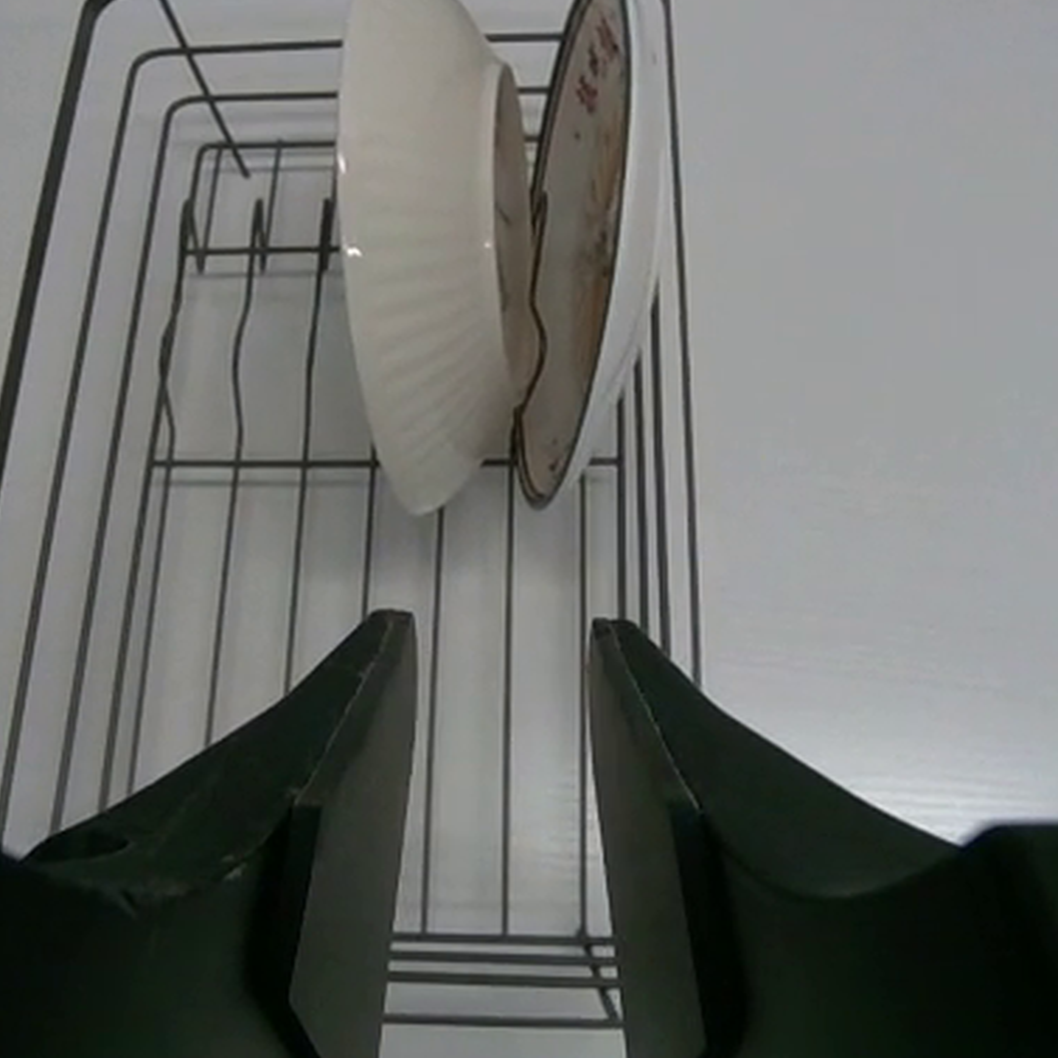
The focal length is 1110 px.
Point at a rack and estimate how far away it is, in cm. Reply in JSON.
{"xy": [189, 526], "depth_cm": 49.4}
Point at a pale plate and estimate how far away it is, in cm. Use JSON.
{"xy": [582, 268], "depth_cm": 37.2}
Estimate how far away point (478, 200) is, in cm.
34.2
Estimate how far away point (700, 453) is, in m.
0.492
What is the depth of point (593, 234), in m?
0.367
